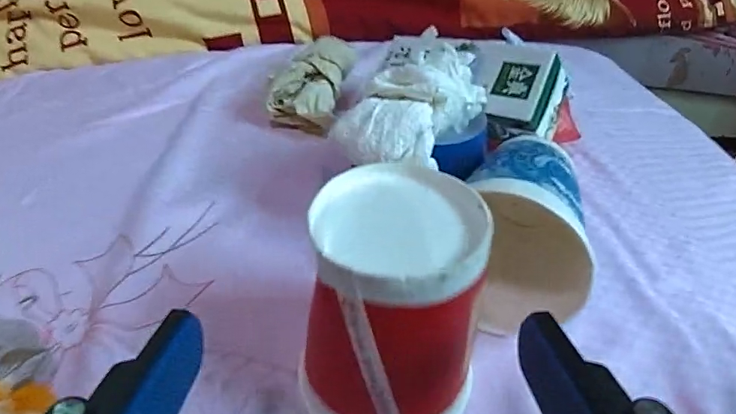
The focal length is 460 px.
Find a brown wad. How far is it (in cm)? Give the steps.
Location: (313, 80)
Opposite edges: (280, 69), (340, 92)
Apparent size = √((340 − 280)² + (92 − 69)²) = 64 px
True size ≈ 4.8 cm
Depth = focal length × true size / apparent size = 460 × 4.8 / 64 = 34.5 cm
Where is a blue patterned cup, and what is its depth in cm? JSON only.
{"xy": [535, 238], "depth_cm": 16.1}
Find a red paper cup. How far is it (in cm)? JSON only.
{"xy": [392, 320], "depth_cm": 11.7}
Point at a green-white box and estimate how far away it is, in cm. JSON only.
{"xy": [524, 88], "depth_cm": 24.6}
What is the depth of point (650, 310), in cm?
18.9
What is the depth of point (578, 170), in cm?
28.8
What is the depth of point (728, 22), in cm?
59.0
